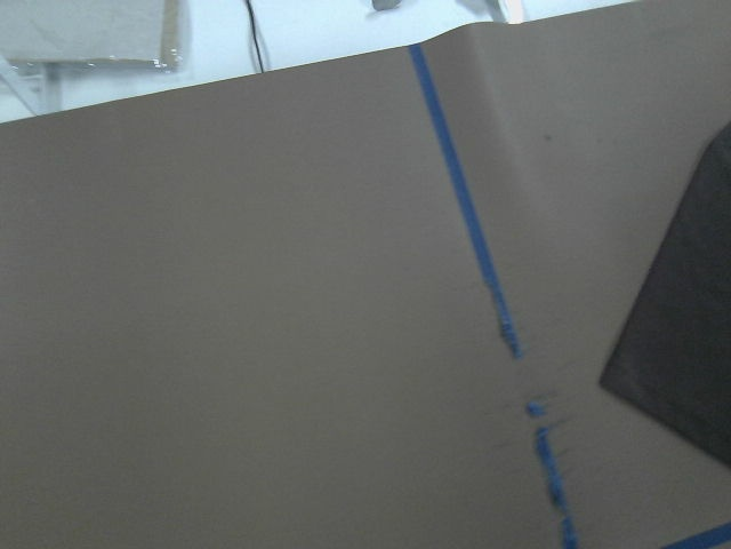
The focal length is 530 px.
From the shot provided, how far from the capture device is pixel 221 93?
402mm

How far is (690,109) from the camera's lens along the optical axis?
0.435 meters

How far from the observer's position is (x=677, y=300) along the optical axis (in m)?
0.389

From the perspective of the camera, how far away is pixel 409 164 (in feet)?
1.312

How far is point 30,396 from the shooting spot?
1.099 feet

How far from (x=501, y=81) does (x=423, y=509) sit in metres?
0.325

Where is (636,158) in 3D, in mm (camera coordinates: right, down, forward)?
(213, -94, 418)

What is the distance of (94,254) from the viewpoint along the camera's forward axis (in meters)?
0.363

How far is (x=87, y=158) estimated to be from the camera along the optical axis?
38.1 centimetres

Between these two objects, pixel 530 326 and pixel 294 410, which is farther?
pixel 530 326

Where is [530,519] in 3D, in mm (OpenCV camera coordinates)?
(105, 155, 340)

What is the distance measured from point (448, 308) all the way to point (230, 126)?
20.9 cm

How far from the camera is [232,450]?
1.103 ft

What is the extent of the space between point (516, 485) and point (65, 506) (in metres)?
0.281

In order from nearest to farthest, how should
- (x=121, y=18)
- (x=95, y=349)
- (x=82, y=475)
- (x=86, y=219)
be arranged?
(x=82, y=475) < (x=95, y=349) < (x=86, y=219) < (x=121, y=18)

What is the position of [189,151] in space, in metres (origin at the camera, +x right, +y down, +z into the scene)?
(-0.129, -0.092, 0.388)

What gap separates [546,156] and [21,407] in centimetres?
40.5

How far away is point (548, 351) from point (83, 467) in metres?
0.311

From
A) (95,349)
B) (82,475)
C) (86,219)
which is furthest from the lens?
(86,219)

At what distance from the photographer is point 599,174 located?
0.411m

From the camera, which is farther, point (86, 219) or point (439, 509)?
point (86, 219)

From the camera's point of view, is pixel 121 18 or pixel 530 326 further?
pixel 121 18

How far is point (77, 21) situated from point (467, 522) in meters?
0.536
